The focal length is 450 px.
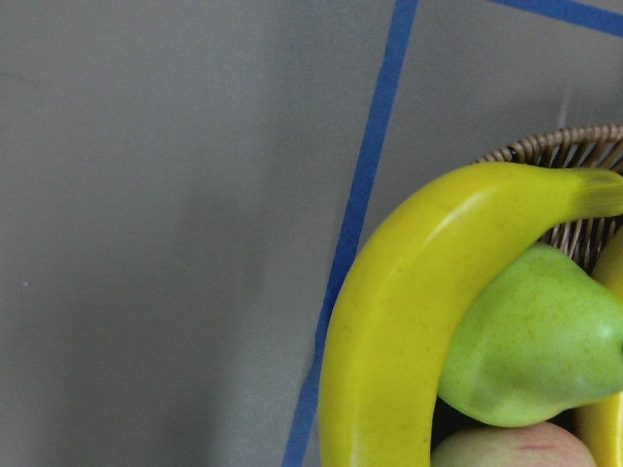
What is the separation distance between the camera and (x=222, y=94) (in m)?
0.211

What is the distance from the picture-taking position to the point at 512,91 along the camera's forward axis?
217 millimetres

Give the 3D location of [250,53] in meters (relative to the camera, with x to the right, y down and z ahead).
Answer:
(-0.028, -0.083, 0.209)

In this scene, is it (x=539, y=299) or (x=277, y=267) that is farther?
(x=277, y=267)

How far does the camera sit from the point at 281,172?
21.6 centimetres

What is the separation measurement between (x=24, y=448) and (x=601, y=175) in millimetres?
286

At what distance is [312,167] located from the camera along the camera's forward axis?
0.217 m

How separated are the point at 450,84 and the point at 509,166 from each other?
78 millimetres

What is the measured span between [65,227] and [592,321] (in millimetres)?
220

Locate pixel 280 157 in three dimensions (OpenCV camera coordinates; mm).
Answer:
(-15, -36, 215)

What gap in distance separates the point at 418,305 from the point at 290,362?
0.104m

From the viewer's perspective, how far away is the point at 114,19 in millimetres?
204

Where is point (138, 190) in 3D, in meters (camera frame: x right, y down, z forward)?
(-0.082, -0.020, 0.213)

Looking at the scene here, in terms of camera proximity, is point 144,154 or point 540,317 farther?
point 144,154

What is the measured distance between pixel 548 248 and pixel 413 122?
0.086m

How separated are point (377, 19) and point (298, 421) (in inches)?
7.93

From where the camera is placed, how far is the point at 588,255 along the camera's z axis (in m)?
0.213

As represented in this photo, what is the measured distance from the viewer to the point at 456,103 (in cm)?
21.7

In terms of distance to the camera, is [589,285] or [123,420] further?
[123,420]

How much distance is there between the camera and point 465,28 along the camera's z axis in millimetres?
213

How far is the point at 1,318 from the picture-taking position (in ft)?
0.712
